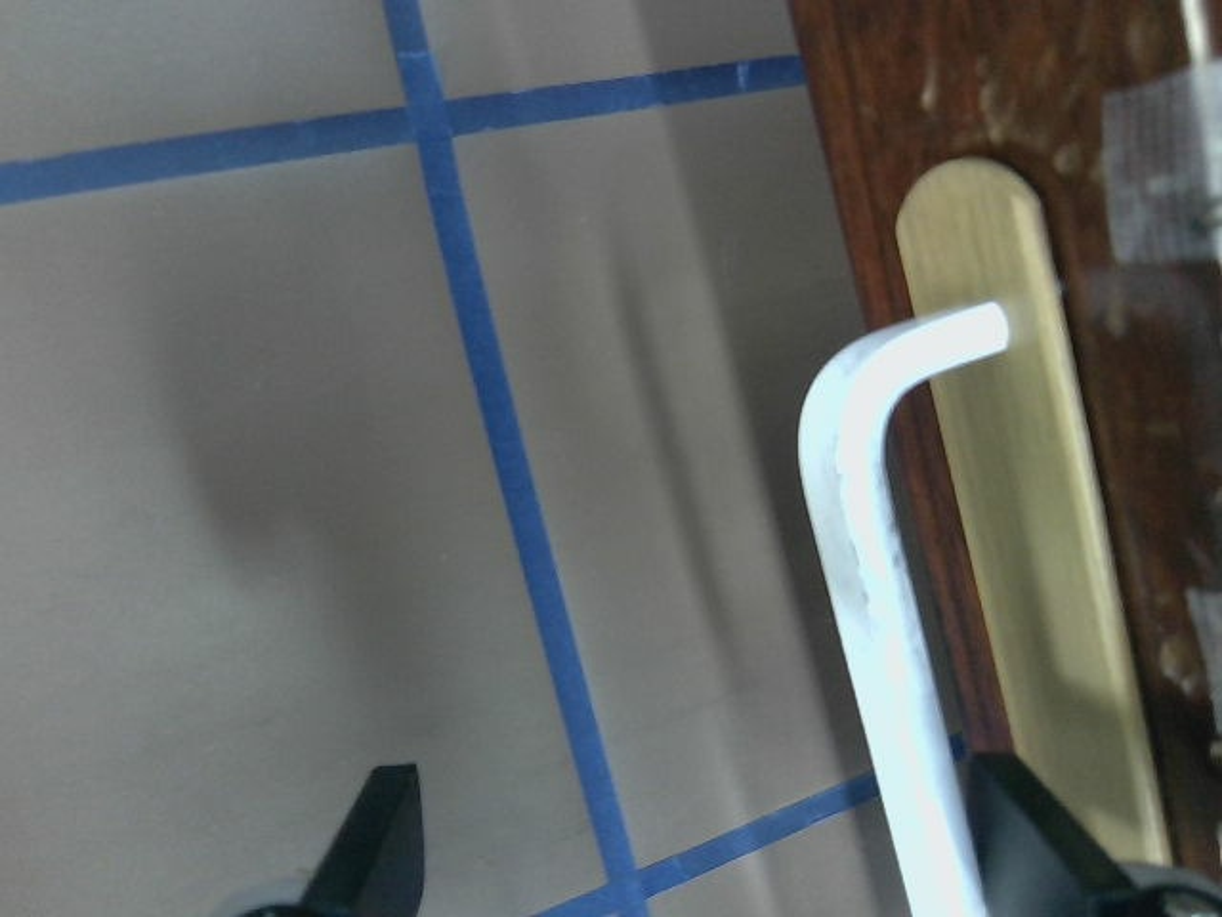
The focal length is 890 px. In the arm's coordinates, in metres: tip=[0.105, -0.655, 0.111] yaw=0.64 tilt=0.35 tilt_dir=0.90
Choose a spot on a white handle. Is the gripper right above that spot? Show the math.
White handle: at (858, 572)
Going straight down, the gripper lands at: (538, 647)
Offset right in the picture ≈ 0.012 m
Offset up in the picture ≈ 0.042 m
Picture right, in the arm's axes = (cos(yaw), sin(yaw)) = (cos(0.64), sin(0.64)) = (0.802, 0.597)
Picture up, in the arm's axes = (-sin(yaw), cos(yaw)) = (-0.597, 0.802)
Move = offset right · picture right + offset up · picture up = 0.012 · (0.802, 0.597) + 0.042 · (-0.597, 0.802) = (-0.015, 0.041) m
Goal = tip + move = (0.105, -0.655) + (-0.015, 0.041) = (0.090, -0.614) m
Distance to move = √((-0.015)² + 0.041²) = 0.044 m
Lined up (within 0.02 m)? 0.044 ≥ 0.02, so no
